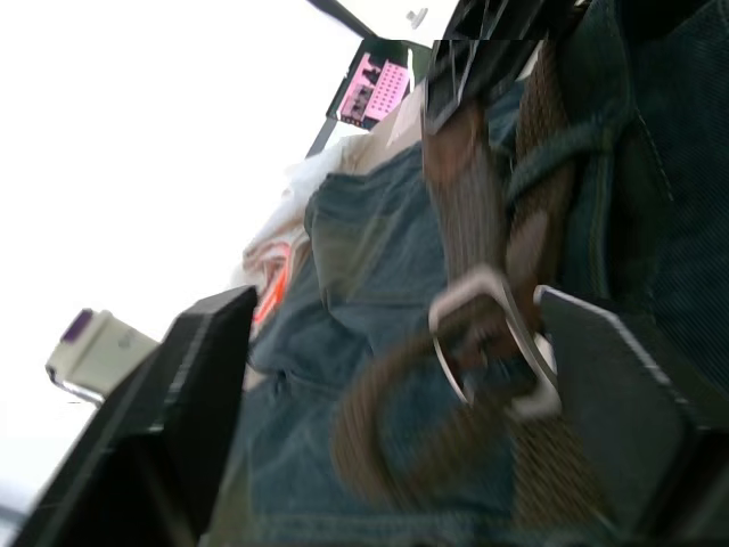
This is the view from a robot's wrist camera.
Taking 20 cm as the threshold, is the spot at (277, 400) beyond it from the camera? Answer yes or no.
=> yes
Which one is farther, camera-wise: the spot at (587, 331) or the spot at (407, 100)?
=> the spot at (407, 100)
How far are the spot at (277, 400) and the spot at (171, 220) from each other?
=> 65.2 cm
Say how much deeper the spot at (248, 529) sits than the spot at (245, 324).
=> 18.4 cm
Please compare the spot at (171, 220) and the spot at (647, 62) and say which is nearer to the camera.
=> the spot at (647, 62)
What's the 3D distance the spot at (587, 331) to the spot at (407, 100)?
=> 58.7 cm
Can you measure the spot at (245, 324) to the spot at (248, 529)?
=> 24.0 cm
